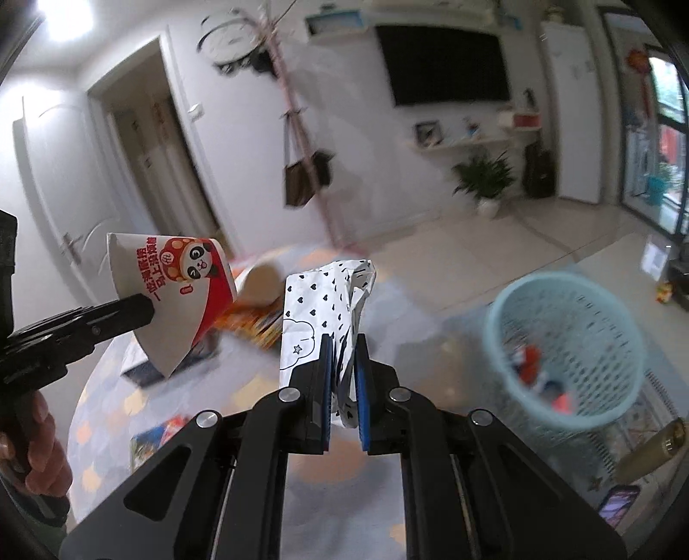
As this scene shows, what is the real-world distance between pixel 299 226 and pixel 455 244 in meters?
1.061

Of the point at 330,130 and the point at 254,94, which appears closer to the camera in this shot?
the point at 254,94

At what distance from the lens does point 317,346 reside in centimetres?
13.7

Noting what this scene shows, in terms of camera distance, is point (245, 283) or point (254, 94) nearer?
point (245, 283)

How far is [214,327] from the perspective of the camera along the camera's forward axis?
313 mm

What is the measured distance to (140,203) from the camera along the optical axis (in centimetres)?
174.6

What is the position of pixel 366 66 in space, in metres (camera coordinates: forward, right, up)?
(1.279, 0.142, 1.355)

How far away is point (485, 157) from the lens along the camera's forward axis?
5.660 feet

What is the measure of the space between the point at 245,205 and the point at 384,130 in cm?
105.6

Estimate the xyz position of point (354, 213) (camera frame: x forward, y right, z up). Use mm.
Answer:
(1844, 73, 475)

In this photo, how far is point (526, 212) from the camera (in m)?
1.732

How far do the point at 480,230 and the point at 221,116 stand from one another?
1900 mm

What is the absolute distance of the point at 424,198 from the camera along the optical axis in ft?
6.096

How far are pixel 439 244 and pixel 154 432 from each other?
5.710 ft

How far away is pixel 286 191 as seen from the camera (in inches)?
54.04

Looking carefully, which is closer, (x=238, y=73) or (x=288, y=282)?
(x=288, y=282)

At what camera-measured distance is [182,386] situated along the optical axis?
9.57 inches

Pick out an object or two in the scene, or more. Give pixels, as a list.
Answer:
- light blue mesh basket [568, 352]
- small tiger-print box [160, 439]
- phone [617, 501]
